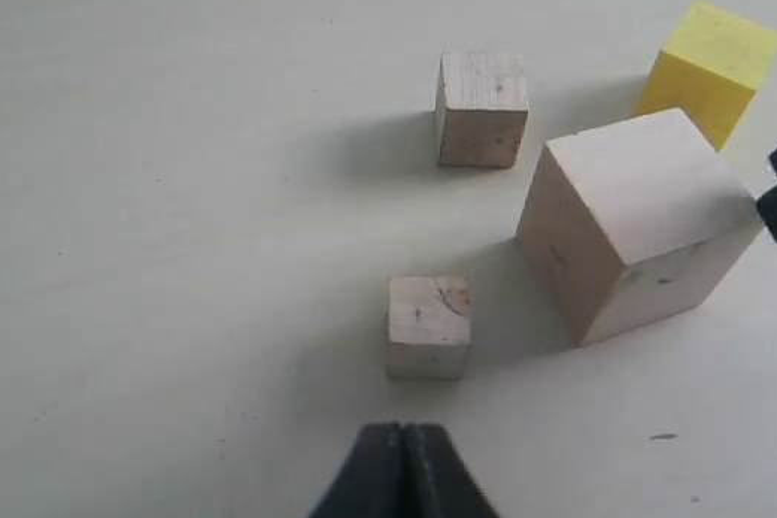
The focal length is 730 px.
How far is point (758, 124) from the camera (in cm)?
49.4
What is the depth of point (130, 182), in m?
0.44
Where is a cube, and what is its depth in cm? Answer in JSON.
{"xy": [637, 218], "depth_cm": 34.2}
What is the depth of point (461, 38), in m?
0.53
